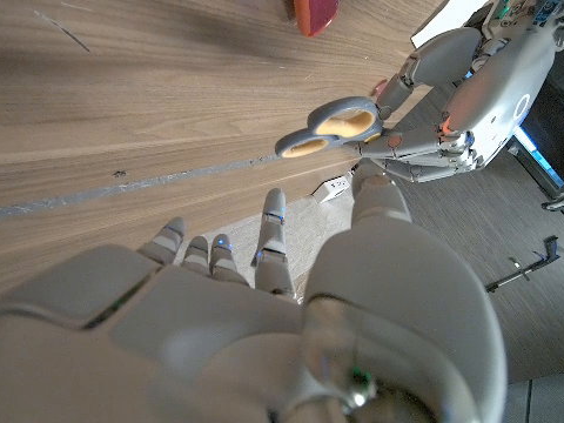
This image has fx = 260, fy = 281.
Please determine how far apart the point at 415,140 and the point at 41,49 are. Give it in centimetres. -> Approximately 30.5 cm
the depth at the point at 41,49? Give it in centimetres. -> Approximately 19.8 cm
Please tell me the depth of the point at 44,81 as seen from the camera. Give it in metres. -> Approximately 0.214 m
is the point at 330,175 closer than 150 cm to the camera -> Yes
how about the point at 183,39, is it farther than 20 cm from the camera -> Yes
